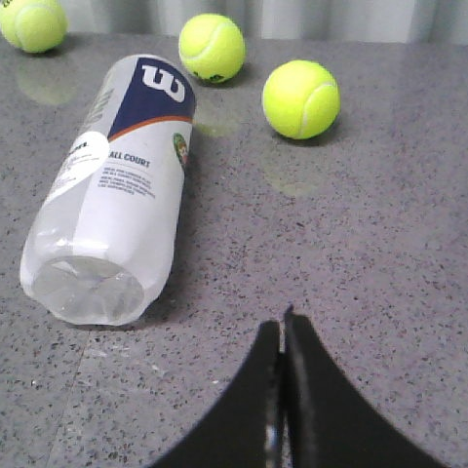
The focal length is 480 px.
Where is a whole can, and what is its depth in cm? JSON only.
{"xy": [97, 260], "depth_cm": 23.9}
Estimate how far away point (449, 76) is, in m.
0.554
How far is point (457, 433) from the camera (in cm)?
23.8
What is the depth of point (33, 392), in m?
0.245
